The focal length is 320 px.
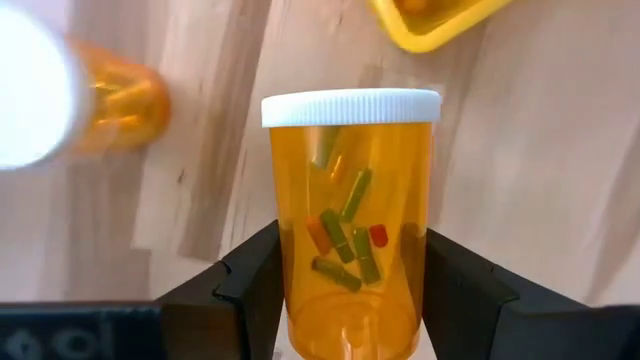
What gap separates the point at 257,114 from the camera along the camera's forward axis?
0.151 m

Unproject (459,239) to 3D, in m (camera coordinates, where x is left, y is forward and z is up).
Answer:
(-0.069, 0.163, -0.029)

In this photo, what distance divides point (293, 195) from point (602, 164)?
0.540 feet

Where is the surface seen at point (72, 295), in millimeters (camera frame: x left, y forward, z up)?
(127, 163, -58)

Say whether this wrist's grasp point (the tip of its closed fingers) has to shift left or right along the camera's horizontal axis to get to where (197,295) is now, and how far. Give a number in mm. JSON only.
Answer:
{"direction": "left", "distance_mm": 33}

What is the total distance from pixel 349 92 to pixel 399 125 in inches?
0.55

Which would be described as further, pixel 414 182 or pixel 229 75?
pixel 229 75

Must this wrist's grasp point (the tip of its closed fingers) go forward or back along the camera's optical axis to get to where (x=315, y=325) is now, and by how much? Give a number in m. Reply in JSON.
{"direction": "back", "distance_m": 0.025}

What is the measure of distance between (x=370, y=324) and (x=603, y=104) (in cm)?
15.9

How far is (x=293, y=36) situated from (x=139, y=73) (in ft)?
0.225

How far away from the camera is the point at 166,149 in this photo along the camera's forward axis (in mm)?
153

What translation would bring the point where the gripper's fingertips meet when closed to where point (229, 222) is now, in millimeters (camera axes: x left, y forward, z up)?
(56, 50, 0)

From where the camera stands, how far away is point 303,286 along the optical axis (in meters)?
0.085

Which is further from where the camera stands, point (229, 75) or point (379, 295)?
point (229, 75)

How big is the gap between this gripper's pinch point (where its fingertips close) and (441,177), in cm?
7.1

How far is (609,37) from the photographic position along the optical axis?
149 millimetres

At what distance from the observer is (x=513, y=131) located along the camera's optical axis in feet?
0.507

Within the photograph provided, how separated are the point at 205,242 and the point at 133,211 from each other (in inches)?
1.49

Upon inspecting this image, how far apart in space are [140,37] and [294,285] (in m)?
0.133

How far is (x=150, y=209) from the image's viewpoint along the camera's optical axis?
157 millimetres

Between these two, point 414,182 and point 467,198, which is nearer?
point 414,182

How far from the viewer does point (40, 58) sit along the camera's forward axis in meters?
0.085

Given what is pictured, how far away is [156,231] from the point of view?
159mm

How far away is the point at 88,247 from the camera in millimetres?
160

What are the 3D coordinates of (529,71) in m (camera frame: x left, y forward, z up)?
(-0.097, 0.150, 0.052)
